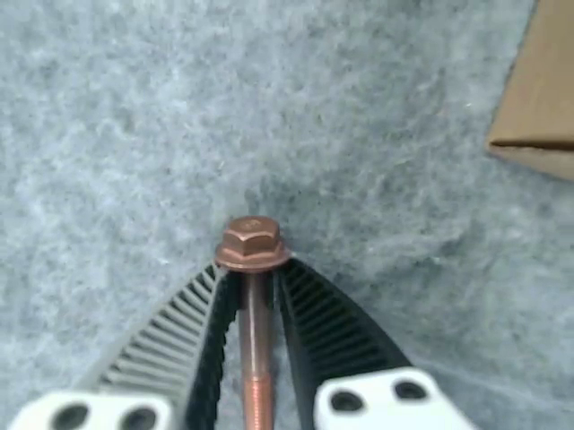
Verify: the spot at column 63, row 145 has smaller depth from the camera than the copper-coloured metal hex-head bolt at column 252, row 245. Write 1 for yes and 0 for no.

0

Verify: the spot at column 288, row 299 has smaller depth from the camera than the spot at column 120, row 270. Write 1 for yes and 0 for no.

1

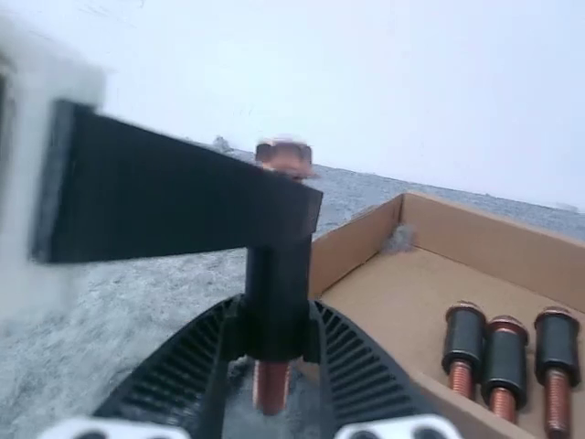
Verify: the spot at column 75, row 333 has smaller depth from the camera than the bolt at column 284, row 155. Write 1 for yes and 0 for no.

0

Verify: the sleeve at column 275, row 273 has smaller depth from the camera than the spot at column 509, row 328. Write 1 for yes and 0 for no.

1

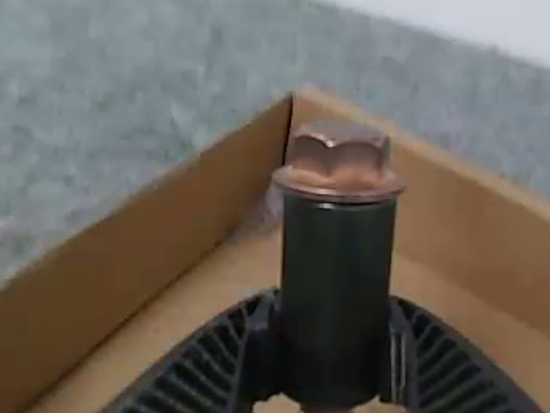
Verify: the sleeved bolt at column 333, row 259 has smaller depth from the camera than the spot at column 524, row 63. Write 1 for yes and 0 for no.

1

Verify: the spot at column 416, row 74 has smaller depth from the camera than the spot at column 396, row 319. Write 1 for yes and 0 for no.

0

